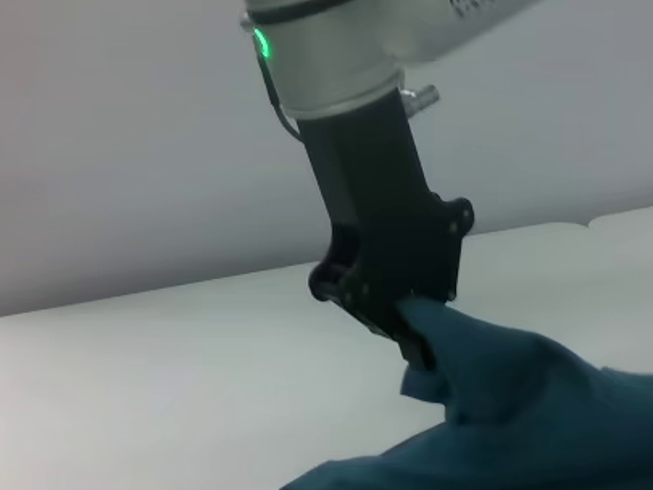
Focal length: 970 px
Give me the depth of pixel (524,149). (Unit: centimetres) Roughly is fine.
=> 87 centimetres
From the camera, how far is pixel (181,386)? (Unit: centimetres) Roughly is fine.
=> 68 centimetres
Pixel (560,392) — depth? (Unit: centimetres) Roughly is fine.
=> 52 centimetres
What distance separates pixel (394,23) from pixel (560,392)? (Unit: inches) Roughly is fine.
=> 9 inches
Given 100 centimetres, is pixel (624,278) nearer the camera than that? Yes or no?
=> yes
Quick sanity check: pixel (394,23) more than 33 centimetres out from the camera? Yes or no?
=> yes
